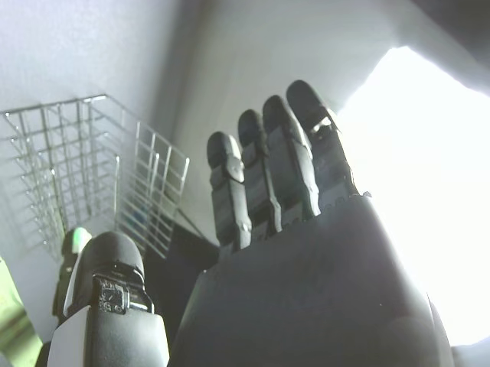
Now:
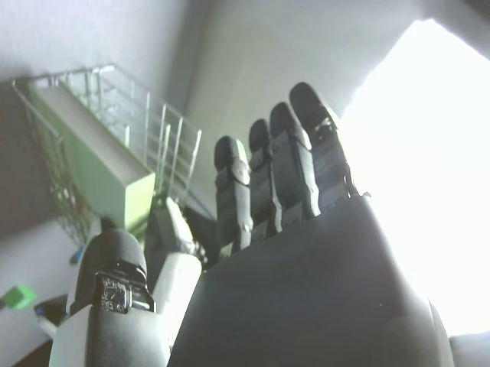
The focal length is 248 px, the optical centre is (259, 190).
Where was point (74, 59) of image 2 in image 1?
[65, 91]
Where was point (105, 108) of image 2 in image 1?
[95, 135]
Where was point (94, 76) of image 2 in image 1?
[86, 105]
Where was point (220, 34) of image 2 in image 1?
[209, 61]
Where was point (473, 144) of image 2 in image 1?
[454, 161]
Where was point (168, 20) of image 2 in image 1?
[158, 50]
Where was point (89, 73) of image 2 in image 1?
[81, 102]
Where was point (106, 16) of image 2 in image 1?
[97, 50]
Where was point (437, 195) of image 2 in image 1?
[423, 211]
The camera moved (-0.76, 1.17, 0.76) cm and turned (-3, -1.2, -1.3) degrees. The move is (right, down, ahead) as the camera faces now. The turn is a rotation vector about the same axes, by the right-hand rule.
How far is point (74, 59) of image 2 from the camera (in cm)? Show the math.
Same point in image 1: (65, 91)
Lens distortion: small
With the camera's turn undone = (65, 91) rotated by (3, 1.2, 1.3) degrees = (71, 73)
Parallax in y = 73 - 59 = 14 px
Pixels from centre = 73 - 190 = -117 px
Depth = (focal length × move down - pixels from centre × move ahead) / parallax = (248 × 1.17 - (-117) × 0.76) / 14 = (290.16 - (-88.92)) / 14 = 379.08 / 14 = 27.1 cm
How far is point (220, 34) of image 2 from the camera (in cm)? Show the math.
Same point in image 1: (209, 61)
Lens distortion: small
With the camera's turn undone = (209, 61) rotated by (3, 1.2, 1.3) degrees = (216, 43)
Parallax in y = 43 - 34 = 9 px, too small to triangulate
Estimated depth ≈ 39.6 cm
